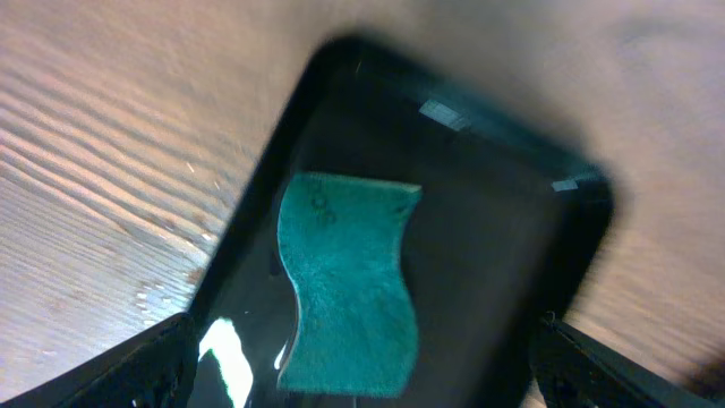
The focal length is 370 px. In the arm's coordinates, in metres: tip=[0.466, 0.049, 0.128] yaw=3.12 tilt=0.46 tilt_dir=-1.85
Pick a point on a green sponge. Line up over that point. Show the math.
Green sponge: at (343, 213)
Going straight down, the gripper lands at: (338, 265)
Offset right in the image ~ 0.001 m
Offset up in the image ~ 0.028 m
Image right, in the arm's axes = (cos(yaw), sin(yaw)) = (cos(3.12), sin(3.12)) = (-1.000, 0.022)
Image up, in the arm's axes = (-sin(yaw), cos(yaw)) = (-0.022, -1.000)
Move = offset right * image right + offset up * image up = 0.001 * (-1.000, 0.022) + 0.028 * (-0.022, -1.000) = (-0.002, -0.028) m
Target = tip + move = (0.466, 0.049) + (-0.002, -0.028) = (0.464, 0.021) m
Length of the move = sqrt((-0.002)**2 + (-0.028)**2) = 0.028 m
Lined up before moving (within 0.02 m)? 0.028 >= 0.02, so no
